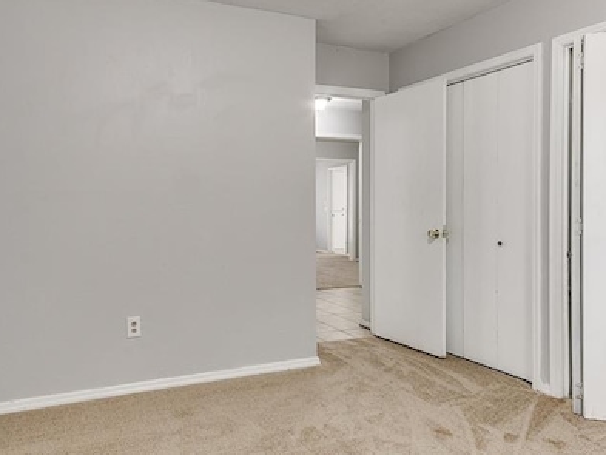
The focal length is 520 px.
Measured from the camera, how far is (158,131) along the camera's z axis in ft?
10.3

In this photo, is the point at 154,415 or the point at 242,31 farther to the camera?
the point at 242,31

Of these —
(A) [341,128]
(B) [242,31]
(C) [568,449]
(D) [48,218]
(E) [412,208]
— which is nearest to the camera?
(C) [568,449]

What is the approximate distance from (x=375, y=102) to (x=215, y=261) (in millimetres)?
2035

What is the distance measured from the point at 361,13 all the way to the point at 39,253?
256cm

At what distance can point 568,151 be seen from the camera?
2.95 meters

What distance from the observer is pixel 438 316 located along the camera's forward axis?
149 inches

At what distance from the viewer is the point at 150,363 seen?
3.12 m

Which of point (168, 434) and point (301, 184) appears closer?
point (168, 434)

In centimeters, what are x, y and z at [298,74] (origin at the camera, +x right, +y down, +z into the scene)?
(-3, -105, 358)

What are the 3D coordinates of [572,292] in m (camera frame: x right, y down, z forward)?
(1.49, 0.36, 2.87)

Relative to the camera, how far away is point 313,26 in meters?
3.64

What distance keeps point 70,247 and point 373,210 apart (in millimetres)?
2479

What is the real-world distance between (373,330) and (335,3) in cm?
261

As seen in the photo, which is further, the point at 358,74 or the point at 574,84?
the point at 358,74

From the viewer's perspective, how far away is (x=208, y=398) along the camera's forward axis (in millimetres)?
2969

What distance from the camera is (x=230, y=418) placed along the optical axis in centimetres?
268

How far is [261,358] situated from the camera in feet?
11.4

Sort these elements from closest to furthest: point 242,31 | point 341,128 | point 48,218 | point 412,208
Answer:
point 48,218
point 242,31
point 412,208
point 341,128

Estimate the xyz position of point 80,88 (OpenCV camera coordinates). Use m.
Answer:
(-1.27, -0.79, 2.93)

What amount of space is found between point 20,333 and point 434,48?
11.4 ft

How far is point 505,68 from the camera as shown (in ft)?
11.3

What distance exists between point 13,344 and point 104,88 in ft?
5.01
